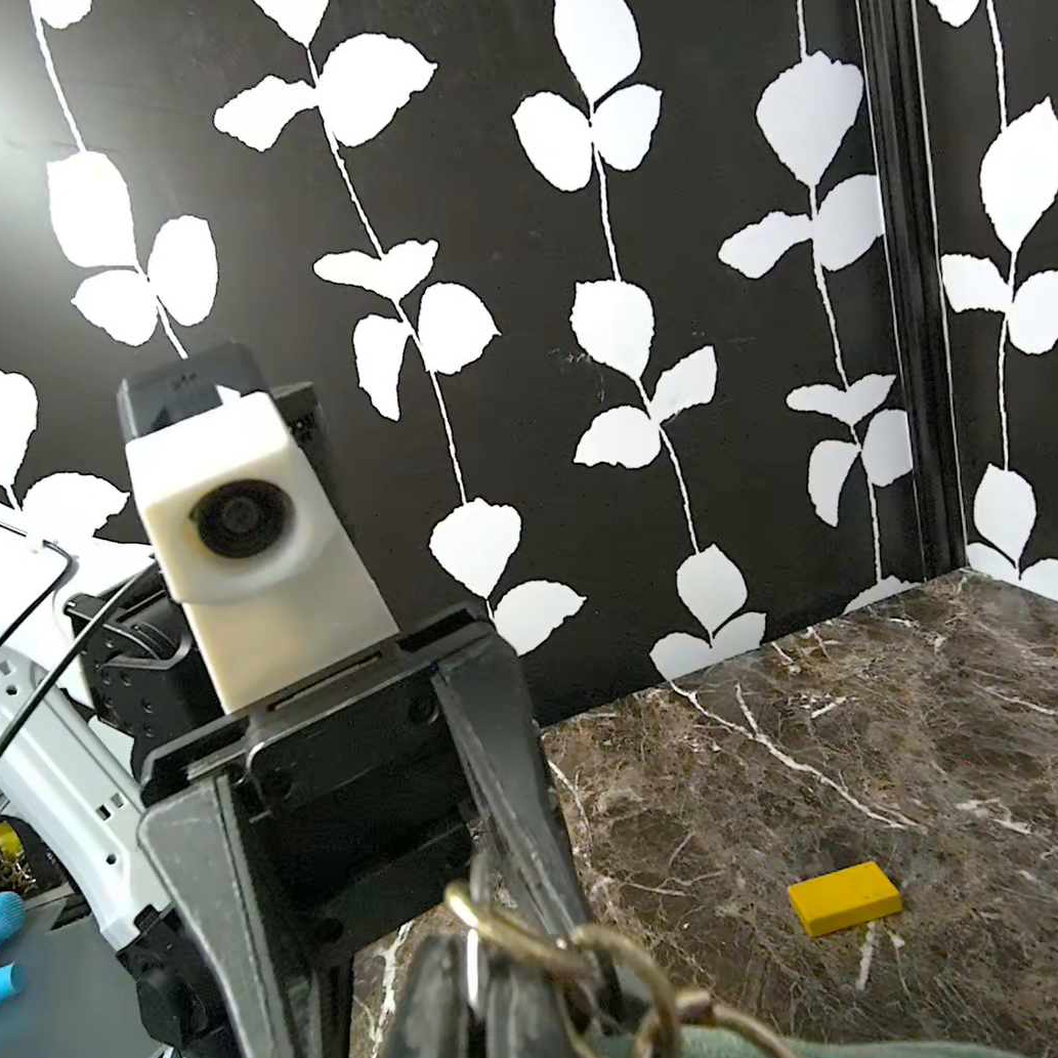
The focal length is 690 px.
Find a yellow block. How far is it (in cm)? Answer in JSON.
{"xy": [844, 898], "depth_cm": 43.8}
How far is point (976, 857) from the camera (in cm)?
44.7
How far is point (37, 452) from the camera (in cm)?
65.6
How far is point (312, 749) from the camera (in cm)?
16.1
